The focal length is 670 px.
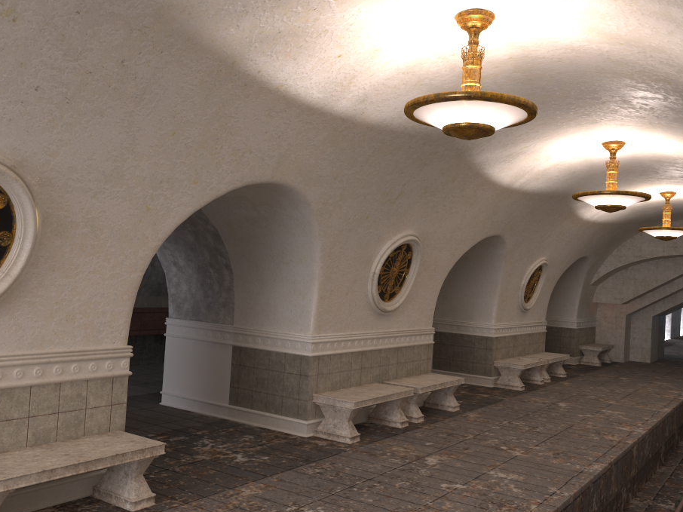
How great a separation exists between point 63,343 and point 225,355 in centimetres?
365

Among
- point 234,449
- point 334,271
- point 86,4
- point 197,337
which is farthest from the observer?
point 197,337

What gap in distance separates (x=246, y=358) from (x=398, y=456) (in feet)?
7.97

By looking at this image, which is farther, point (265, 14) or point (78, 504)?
point (78, 504)

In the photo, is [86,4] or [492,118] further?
[492,118]

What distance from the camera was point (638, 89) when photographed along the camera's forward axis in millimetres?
6407

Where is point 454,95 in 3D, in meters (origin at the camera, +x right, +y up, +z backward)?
(0.79, 1.12, -4.68)

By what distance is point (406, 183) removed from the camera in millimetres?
8334

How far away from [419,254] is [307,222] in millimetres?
2590

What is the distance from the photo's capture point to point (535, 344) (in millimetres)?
15202

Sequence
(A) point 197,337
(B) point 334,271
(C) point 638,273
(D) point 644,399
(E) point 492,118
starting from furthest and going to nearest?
(C) point 638,273 > (D) point 644,399 > (A) point 197,337 > (B) point 334,271 > (E) point 492,118

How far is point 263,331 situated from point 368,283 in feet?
5.06

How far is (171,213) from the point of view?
5.88 m

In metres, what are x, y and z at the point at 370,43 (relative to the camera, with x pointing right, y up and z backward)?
(0.24, 1.74, -5.48)

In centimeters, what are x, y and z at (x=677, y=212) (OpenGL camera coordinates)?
(801, 104, -1593)

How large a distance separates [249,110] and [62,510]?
3537 mm

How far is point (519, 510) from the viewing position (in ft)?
19.1

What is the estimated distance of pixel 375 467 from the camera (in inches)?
272

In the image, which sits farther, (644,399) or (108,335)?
(644,399)

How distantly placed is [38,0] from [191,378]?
618 centimetres

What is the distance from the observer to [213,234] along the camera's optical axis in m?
8.64

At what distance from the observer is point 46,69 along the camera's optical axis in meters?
4.32

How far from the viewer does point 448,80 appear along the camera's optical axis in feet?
21.2
